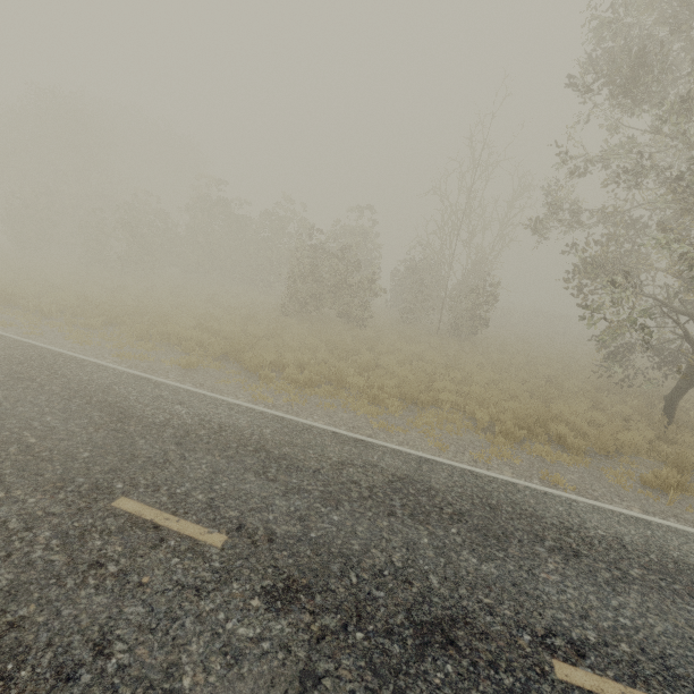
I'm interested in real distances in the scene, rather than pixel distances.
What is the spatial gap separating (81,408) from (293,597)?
205 inches

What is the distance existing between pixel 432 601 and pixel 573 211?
14.1 metres

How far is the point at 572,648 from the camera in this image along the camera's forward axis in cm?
365

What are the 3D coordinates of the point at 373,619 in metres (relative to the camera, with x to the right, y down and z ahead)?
(0.26, 2.65, 3.57)

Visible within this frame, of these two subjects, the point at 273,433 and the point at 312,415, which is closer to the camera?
the point at 273,433

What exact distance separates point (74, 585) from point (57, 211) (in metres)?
30.9

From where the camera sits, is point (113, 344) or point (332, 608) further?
point (113, 344)

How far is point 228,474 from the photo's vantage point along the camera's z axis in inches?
211

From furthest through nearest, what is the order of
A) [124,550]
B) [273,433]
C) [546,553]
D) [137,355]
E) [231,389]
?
[137,355], [231,389], [273,433], [546,553], [124,550]

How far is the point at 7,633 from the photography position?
294 cm

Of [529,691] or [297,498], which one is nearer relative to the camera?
[529,691]

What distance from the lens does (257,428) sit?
22.8ft

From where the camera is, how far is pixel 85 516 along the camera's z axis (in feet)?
13.6

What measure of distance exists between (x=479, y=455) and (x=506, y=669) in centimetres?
463

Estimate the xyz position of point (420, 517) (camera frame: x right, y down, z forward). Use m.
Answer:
(1.03, 2.41, 5.18)

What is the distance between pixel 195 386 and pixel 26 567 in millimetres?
5479

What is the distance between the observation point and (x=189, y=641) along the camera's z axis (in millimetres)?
3110

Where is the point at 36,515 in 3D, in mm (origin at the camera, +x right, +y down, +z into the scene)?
(-3467, 1880, 4063)

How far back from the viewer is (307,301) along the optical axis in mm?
18530

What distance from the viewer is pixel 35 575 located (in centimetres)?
342

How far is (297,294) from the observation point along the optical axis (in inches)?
716

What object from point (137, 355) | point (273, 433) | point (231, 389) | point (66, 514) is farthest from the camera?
point (137, 355)
